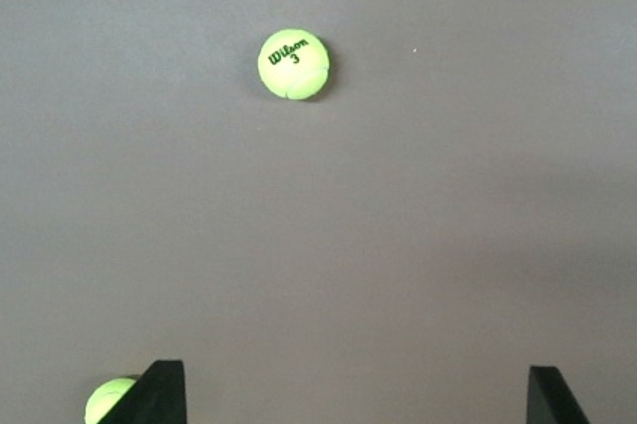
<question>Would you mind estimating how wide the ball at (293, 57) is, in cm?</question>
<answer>6.6</answer>
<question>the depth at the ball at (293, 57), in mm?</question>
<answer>552</answer>
